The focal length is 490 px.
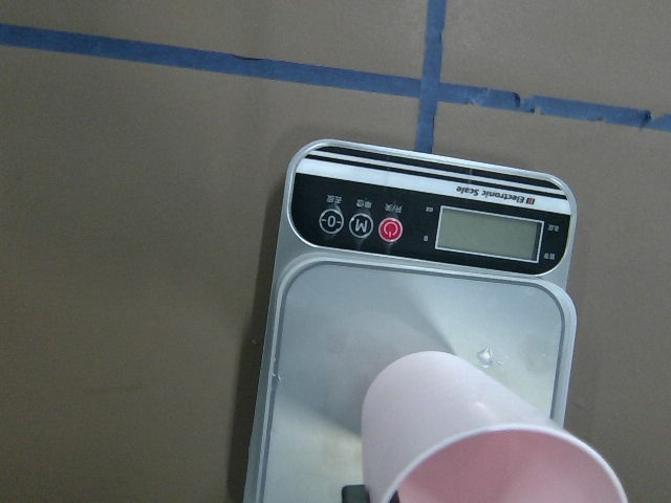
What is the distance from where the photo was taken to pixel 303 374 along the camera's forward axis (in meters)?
0.245

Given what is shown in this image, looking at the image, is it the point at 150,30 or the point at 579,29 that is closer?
the point at 150,30

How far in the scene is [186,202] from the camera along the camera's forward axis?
0.249m

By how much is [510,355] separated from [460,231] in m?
0.072

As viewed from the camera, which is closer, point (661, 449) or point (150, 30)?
point (150, 30)

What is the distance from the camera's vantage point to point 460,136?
10.46 inches

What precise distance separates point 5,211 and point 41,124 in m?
0.046

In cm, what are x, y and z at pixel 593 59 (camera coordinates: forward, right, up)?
(27.4, 14.5, 11.0)

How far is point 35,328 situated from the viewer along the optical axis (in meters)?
0.242

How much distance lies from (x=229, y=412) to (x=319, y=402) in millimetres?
49

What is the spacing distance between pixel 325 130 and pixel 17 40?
15.6 cm

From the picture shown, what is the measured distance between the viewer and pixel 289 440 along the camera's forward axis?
247 mm

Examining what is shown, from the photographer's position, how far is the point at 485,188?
25.0cm

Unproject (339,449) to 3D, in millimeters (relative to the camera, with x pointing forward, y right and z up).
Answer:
(250, 2, -100)

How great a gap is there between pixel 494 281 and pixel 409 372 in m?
0.074

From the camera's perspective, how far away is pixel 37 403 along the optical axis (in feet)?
0.801

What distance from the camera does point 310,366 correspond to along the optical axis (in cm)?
24.5

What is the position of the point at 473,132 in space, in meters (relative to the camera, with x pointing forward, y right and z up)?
(0.267, 0.075, 0.067)

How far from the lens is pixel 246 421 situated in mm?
257

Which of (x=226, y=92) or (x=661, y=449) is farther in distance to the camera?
(x=661, y=449)

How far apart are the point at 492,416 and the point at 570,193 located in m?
0.144
